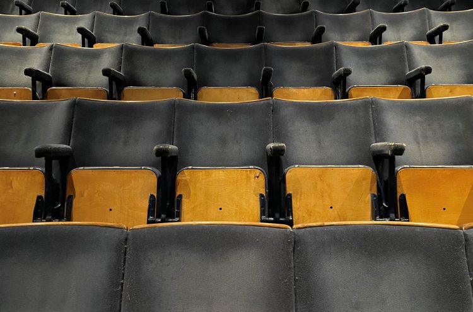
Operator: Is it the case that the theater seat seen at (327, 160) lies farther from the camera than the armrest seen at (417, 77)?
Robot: no
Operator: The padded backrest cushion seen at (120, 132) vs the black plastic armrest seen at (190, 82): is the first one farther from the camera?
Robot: no
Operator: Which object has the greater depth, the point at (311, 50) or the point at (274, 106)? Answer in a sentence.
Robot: The point at (311, 50), it's more distant.
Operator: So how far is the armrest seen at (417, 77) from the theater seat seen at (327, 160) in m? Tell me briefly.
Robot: Looks like 0.95m.
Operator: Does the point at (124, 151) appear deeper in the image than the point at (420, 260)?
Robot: yes
